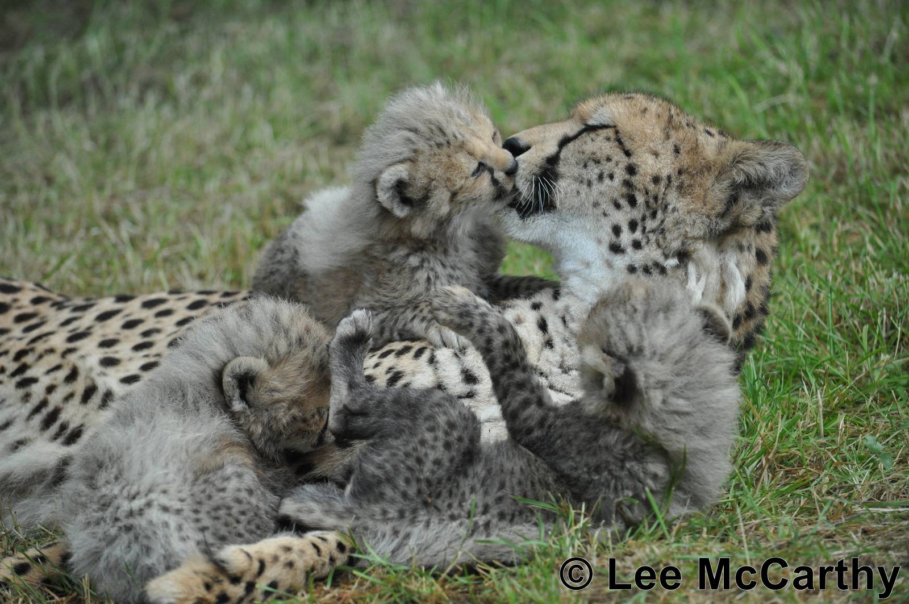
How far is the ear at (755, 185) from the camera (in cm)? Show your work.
Opposite edges: (713, 184), (806, 184)
True size ~ 7.7 cm
Size in the image = 806 - 713 = 93 px
Focal length ~ 5840 px
Depth = focal length * true size / size in the image = 5840 * 7.7 / 93 = 483.5 cm
